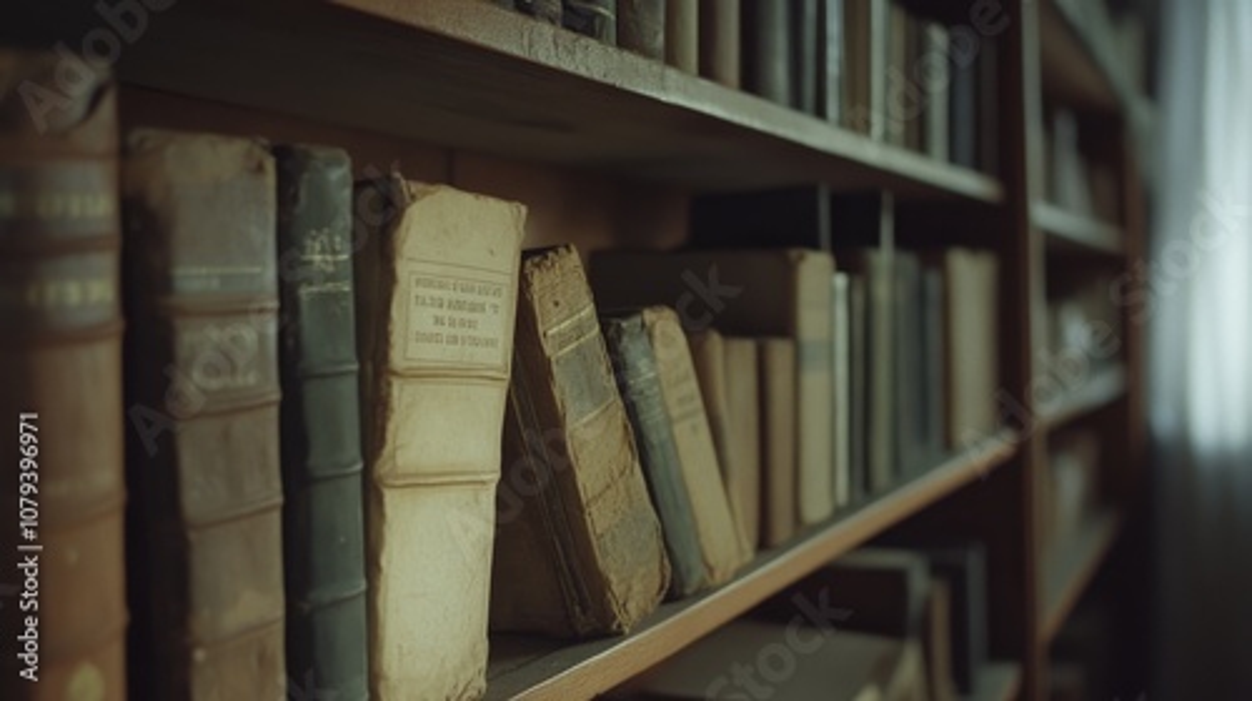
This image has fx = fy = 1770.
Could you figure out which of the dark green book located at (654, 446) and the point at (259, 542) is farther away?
dark green book located at (654, 446)
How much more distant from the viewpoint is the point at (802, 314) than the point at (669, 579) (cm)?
20.6
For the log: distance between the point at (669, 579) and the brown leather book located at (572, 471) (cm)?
12.6
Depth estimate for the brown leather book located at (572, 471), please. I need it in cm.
100.4
